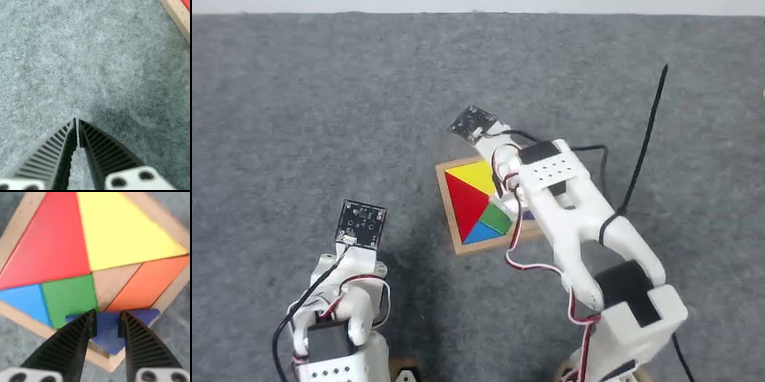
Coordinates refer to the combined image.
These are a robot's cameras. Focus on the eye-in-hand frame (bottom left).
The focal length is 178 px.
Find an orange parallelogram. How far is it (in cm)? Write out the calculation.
Pixel: (147, 285)
Opposite edges: (136, 272), (161, 294)
Apparent size = sqrt((161 - 136)^2 + (294 - 272)^2) = 33 px
Actual size: about 2.5 cm
Depth = focal length * actual size / apparent size = 178 * 2.5 / 33 = 13.5 cm
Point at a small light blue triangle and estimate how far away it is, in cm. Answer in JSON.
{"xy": [22, 301], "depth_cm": 12.4}
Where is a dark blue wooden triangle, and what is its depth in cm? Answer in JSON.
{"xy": [107, 335], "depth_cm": 13.6}
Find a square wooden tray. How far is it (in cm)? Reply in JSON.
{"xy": [10, 239], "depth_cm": 11.5}
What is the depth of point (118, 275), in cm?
12.4
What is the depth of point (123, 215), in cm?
11.4
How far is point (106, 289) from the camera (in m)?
0.126
